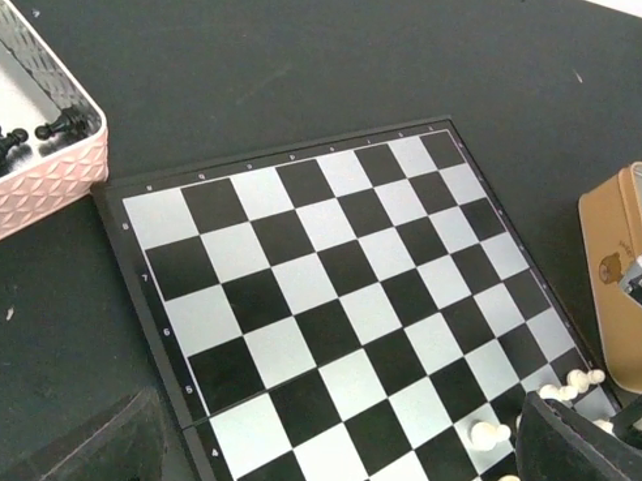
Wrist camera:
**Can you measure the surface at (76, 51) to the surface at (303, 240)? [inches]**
My estimate is 7.7 in.

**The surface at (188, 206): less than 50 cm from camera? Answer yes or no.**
Yes

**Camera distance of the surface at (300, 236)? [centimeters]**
31.7 cm from the camera.

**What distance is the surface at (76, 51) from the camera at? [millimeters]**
339 mm or so.

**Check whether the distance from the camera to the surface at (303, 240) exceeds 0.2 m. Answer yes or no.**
Yes

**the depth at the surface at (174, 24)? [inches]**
Looks like 14.9 in.

